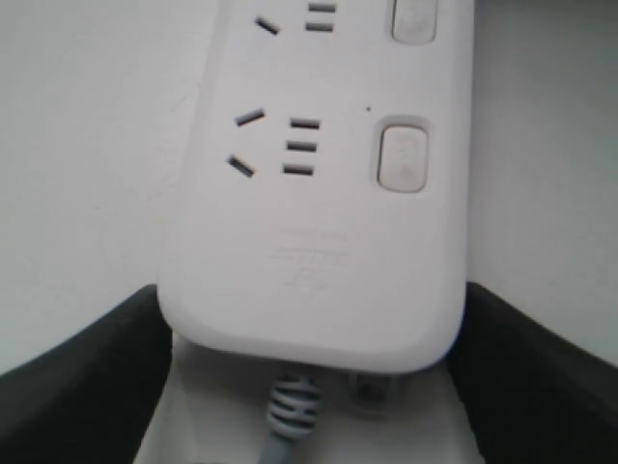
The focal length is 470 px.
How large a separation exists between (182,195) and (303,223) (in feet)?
0.091

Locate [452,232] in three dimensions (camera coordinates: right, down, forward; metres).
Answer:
(0.030, 0.005, 0.099)

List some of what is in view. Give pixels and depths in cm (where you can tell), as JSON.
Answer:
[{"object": "strip", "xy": [309, 262], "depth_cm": 9.7}, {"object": "cord", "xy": [291, 417]}]

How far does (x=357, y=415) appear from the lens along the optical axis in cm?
12.0

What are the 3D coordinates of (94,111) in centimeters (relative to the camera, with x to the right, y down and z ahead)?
(-7.0, -3.2, 15.7)

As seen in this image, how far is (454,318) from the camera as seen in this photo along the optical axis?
9.4 cm

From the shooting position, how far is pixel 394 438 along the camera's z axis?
0.119m

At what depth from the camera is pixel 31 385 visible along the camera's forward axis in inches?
2.87

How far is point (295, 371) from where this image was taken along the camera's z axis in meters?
0.103

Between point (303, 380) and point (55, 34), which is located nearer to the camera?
point (303, 380)

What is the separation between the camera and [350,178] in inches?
4.03

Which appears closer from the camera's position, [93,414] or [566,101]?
[93,414]

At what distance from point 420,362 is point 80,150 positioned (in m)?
0.122

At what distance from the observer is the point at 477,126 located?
150 millimetres

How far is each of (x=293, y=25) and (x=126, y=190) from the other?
7.2cm

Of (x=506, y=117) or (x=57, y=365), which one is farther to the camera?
(x=506, y=117)

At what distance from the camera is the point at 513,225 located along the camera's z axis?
0.458ft

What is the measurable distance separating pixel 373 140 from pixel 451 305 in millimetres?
39
